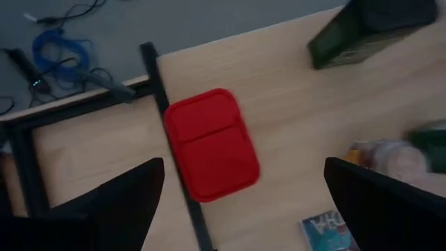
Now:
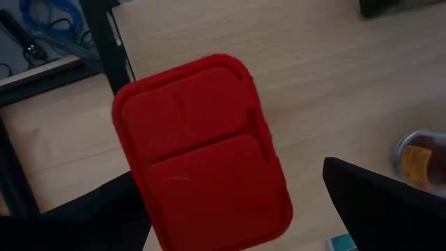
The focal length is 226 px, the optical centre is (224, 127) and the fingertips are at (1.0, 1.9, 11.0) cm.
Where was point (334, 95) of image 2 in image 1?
[298, 116]
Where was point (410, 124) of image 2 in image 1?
[351, 136]
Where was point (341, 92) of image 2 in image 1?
[303, 114]
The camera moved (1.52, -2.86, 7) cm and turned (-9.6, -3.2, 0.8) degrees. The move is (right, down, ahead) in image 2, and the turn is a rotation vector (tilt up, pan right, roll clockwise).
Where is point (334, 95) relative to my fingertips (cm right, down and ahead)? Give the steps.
In image 1: (298, 116)
Lens distortion: small
Corrected for the turn = (298, 116) rotated by (9.6, 3.2, -0.8) degrees = (314, 76)
Parallax in x = 314 - 334 = -20 px
Pixels from centre = 314 - 224 = 90 px
Depth = (focal length * move right - pixels from centre * move ahead) / parallax = (226 * 1.52 - 90 * 7) / (-20) = (343.52 - 630) / (-20) = -286.48 / (-20) = 14.3 cm
Right of the camera = (x - centre x) * depth / focal length = (334 - 224) * 14.3 / 226 = 7.0 cm
Down from the camera = (y - centre y) * depth / focal length = (95 - 127) * 14.3 / 226 = -2.0 cm
Offset = (right, down, depth) - fingertips = (7.0, -2.0, 14.3) - (1.0, 1.9, 11.0) = (6.0, -3.9, 3.3) cm
Would closing now pinch that exact spot? no
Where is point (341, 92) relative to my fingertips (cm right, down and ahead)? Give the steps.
In image 1: (303, 114)
Lens distortion: small
Corrected for the turn = (303, 114) rotated by (9.6, 3.2, -0.8) degrees = (319, 73)
Parallax in x = 319 - 341 = -22 px
Pixels from centre = 319 - 224 = 95 px
Depth = (focal length * move right - pixels from centre * move ahead) / parallax = (226 * 1.52 - 95 * 7) / (-22) = (343.52 - 665) / (-22) = -321.48 / (-22) = 14.6 cm
Right of the camera = (x - centre x) * depth / focal length = (341 - 224) * 14.6 / 226 = 7.6 cm
Down from the camera = (y - centre y) * depth / focal length = (92 - 127) * 14.6 / 226 = -2.3 cm
Offset = (right, down, depth) - fingertips = (7.6, -2.3, 14.6) - (1.0, 1.9, 11.0) = (6.6, -4.2, 3.6) cm
Would closing now pinch that exact spot? no
